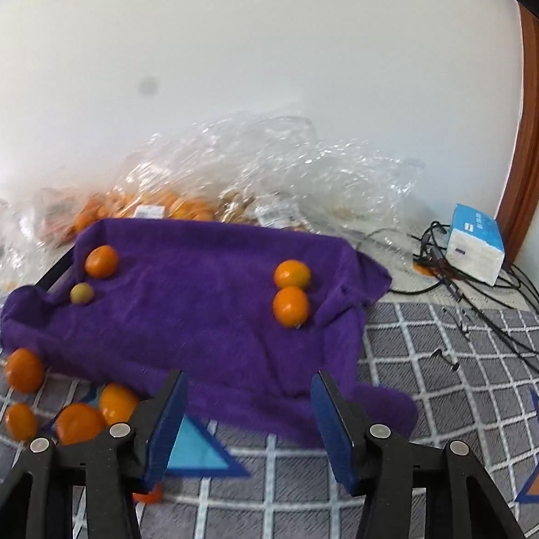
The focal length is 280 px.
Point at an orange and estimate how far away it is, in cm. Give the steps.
Pixel: (289, 301)
Endpoints: (291, 286), (291, 327)
Size in pixels = 327 - 286 = 41 px
Real size ~ 3.5 cm
Depth = focal length * real size / size in pixels = 280 * 3.5 / 41 = 23.9 cm
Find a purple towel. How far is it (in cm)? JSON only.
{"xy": [188, 297], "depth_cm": 27.6}
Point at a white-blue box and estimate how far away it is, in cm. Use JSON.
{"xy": [475, 249], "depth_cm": 28.2}
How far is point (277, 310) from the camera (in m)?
0.243
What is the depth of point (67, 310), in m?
0.264
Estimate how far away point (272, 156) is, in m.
0.358
